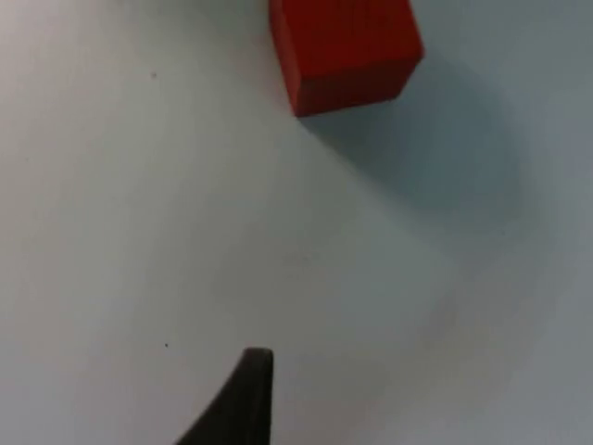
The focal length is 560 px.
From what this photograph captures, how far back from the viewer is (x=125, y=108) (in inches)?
10.38

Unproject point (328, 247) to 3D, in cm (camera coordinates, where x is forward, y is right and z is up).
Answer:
(25.9, 1.5, -0.4)

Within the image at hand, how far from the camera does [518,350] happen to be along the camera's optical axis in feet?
0.845

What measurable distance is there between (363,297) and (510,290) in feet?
0.224

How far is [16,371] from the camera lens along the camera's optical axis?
241 millimetres

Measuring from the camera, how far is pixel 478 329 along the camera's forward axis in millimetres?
258

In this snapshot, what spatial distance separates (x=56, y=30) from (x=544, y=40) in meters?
0.239

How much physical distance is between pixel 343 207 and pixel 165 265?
3.36 inches

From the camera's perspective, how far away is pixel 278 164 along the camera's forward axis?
0.868ft

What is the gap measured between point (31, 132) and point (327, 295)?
153 mm

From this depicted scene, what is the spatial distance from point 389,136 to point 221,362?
131 millimetres

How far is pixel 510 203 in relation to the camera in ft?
0.886

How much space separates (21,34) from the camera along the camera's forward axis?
266 mm

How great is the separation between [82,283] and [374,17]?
167 mm

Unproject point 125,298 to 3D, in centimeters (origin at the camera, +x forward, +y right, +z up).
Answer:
(24.8, -7.4, -2.6)

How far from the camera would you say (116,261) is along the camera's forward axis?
25.1 centimetres

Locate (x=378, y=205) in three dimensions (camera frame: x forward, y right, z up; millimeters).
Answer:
(265, 39, 16)

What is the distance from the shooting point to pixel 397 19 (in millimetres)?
229
